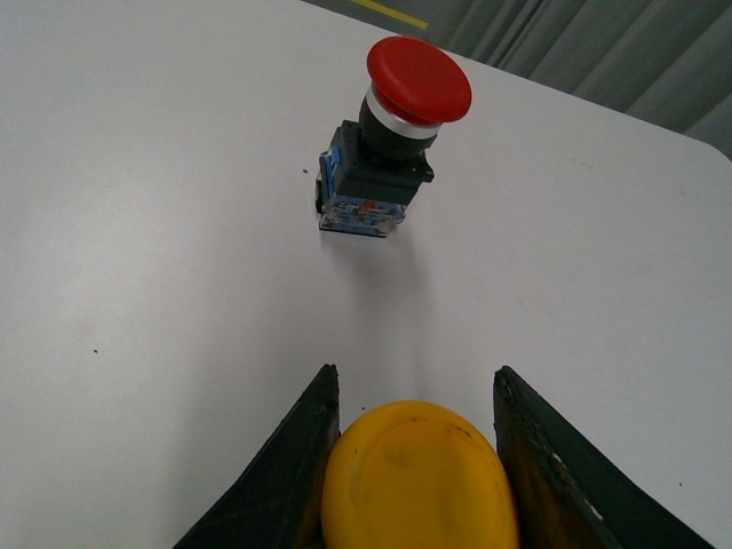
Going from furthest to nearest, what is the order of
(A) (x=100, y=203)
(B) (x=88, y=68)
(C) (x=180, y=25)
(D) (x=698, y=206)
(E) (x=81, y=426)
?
(D) (x=698, y=206) > (C) (x=180, y=25) > (B) (x=88, y=68) > (A) (x=100, y=203) > (E) (x=81, y=426)

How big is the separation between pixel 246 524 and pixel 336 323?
4.68 inches

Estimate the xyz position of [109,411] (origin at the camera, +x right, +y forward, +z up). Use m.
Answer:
(-0.076, 0.133, -0.039)

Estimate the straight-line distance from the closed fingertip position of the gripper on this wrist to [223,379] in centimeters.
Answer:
7.5

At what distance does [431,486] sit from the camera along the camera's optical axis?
0.248 feet

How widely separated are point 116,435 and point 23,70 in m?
0.153

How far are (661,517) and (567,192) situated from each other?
25.1cm

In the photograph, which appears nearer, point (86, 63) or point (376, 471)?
point (376, 471)

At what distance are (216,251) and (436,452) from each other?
123 mm

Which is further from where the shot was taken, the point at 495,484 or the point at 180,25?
the point at 180,25

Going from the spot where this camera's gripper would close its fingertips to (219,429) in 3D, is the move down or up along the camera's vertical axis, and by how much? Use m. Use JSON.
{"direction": "down", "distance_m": 0.024}

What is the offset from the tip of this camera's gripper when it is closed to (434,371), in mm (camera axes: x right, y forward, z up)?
(19, 81, -14)

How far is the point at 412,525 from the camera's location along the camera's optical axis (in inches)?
2.83

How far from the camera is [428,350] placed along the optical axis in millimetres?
186

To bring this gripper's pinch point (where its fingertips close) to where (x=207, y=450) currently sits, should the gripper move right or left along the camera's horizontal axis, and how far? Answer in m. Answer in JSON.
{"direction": "left", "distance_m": 0.057}

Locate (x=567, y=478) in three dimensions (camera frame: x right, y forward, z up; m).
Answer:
(0.030, 0.067, -0.029)

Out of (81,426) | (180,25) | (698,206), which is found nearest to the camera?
(81,426)

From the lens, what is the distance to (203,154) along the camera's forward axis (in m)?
0.192

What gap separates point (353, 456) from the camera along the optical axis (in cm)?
7.7

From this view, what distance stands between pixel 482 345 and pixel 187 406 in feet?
0.394

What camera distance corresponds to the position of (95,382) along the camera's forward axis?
13.6 cm

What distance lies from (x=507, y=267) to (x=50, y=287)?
0.190m

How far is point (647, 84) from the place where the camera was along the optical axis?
814mm

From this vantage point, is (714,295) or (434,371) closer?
(434,371)

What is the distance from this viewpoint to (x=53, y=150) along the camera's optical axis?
0.168 m

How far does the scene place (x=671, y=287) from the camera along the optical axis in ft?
0.899

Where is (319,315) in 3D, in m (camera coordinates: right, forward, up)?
(-0.018, 0.175, -0.013)
